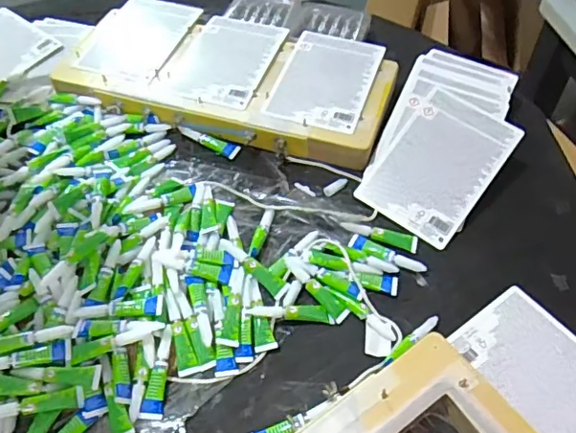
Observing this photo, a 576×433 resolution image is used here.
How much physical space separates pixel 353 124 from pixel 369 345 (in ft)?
0.856

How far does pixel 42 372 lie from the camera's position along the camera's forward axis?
0.465 m

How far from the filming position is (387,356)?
0.491 metres

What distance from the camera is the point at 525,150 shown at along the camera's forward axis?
629 mm

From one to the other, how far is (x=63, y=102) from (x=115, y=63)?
3.34 inches

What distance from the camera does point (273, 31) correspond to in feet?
2.385

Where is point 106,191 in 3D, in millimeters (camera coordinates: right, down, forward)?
(-198, -28, 586)

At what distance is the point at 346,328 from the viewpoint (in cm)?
51.4

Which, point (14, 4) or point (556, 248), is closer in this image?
point (556, 248)

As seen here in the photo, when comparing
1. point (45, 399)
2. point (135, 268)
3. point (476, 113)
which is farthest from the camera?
point (476, 113)

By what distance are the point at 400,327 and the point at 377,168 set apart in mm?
191

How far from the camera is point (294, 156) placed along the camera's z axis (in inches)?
24.98

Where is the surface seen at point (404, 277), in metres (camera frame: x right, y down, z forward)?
(0.118, 0.062, 0.546)

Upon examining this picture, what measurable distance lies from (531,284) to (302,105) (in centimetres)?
32.2

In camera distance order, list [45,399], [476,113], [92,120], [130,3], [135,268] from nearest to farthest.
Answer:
[45,399], [135,268], [476,113], [92,120], [130,3]

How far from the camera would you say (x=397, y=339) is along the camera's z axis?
1.648 feet

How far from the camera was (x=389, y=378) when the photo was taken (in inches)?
17.58

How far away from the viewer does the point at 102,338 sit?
18.78 inches

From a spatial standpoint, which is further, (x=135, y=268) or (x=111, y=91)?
(x=111, y=91)

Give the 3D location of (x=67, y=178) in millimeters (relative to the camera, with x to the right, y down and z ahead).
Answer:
(-249, -43, 605)

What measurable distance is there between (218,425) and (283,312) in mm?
116

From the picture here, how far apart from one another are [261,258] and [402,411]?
211 millimetres
